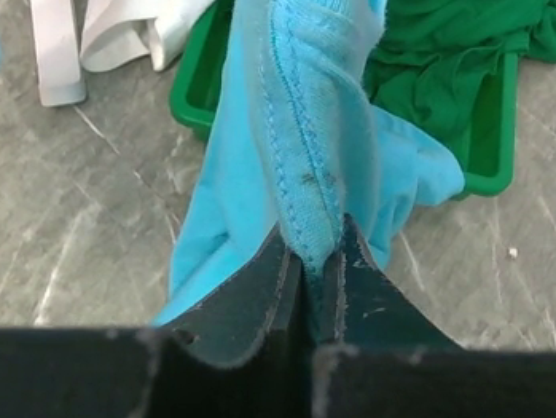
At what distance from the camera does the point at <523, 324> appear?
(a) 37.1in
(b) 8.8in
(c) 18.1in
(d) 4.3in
(c)
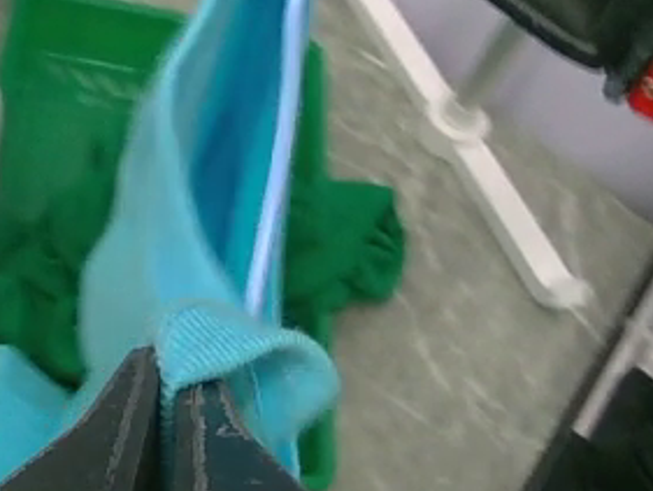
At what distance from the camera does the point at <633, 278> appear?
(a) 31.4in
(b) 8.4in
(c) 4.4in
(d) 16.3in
(a)
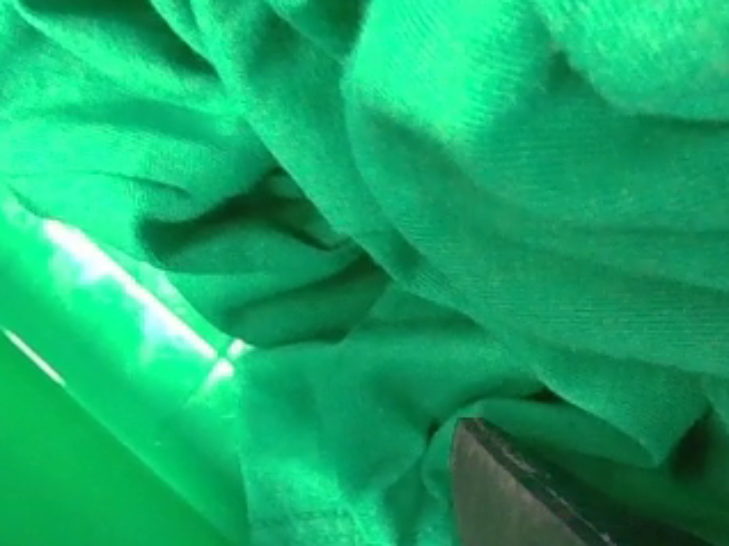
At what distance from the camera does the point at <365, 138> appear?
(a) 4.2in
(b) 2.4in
(a)
